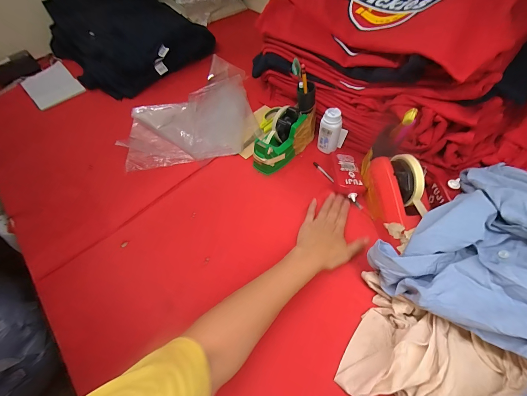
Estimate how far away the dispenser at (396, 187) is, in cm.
43.8
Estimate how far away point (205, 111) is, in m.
0.659
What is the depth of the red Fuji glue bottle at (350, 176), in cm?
50.8
